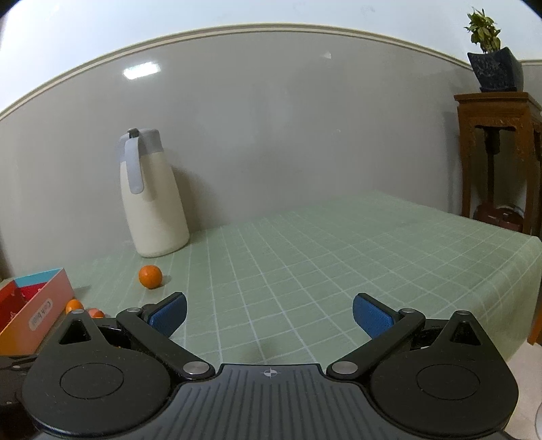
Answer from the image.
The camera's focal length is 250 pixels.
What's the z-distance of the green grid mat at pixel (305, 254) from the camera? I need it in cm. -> 40cm
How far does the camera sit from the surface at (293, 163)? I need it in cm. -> 67cm
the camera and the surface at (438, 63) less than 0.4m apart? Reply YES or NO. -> NO
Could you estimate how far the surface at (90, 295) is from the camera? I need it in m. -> 0.36m
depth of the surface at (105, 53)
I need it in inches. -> 19in
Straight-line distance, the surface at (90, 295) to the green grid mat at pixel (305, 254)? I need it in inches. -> 15in
